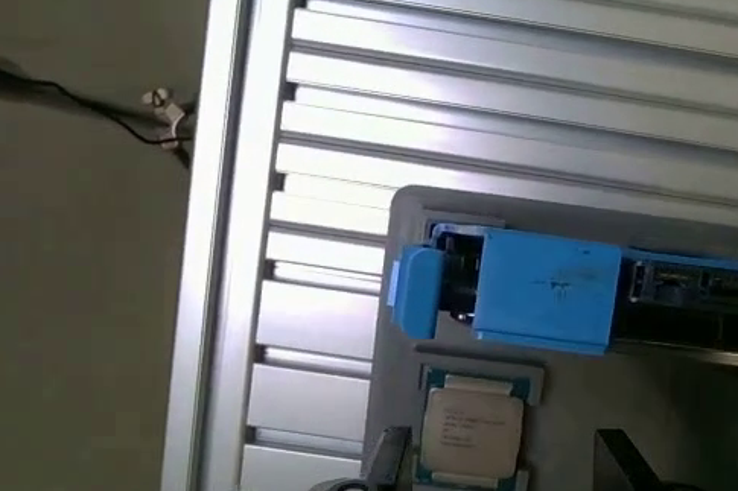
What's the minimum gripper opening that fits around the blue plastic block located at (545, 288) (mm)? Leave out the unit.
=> 25
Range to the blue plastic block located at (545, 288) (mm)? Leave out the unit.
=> 109
